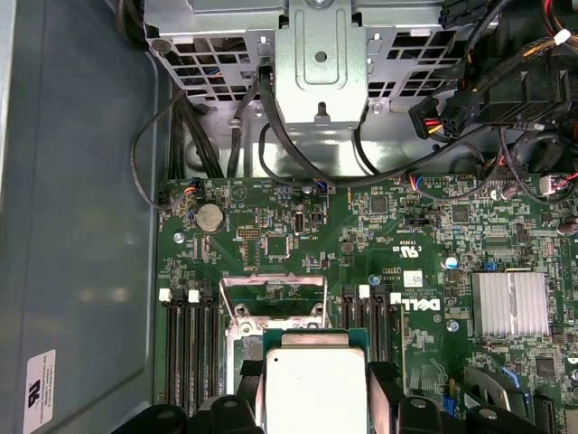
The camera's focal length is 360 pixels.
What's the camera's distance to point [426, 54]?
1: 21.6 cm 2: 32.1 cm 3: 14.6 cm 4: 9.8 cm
1
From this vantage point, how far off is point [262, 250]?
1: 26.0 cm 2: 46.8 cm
1
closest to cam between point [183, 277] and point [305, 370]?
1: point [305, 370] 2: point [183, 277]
1
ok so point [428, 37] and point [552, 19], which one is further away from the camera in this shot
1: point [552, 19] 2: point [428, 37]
2
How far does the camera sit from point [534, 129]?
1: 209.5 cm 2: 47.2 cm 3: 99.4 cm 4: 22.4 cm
4
